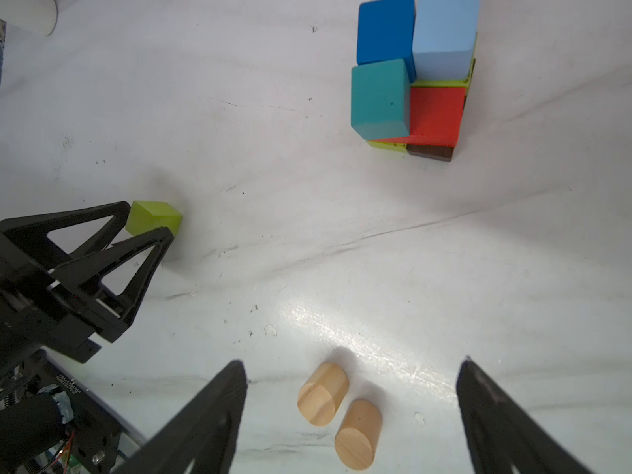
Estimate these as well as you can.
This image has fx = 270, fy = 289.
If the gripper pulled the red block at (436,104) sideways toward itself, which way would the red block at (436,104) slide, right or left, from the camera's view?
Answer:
left
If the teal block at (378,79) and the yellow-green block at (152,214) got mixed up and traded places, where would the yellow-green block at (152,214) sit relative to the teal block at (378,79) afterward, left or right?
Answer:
right
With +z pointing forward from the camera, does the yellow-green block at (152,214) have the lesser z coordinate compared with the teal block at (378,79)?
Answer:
no
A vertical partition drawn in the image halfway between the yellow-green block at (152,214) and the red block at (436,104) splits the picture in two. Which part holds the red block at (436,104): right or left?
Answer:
right
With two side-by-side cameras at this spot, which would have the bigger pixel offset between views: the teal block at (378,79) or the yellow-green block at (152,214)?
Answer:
the teal block
